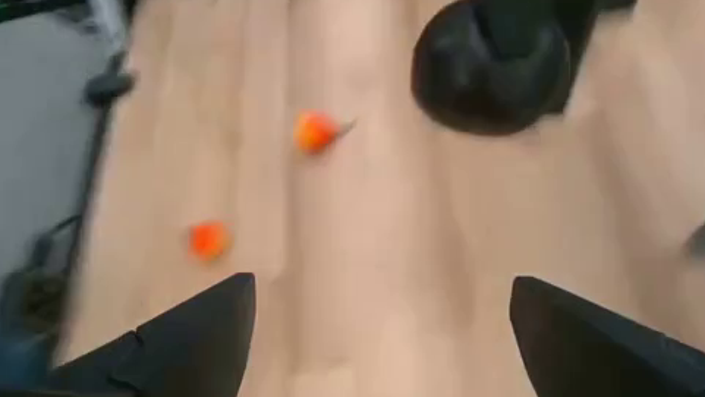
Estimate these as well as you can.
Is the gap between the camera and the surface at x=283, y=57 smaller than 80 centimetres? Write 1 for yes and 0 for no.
1
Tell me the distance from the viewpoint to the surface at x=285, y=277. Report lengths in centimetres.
Approximately 38.4 centimetres.
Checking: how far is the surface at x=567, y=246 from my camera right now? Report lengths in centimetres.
Approximately 35.1 centimetres.
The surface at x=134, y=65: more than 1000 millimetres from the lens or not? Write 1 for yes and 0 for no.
0
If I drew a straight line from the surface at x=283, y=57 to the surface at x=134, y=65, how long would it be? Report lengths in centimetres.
Approximately 18.4 centimetres.
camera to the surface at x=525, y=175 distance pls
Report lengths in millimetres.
Approximately 385 millimetres.
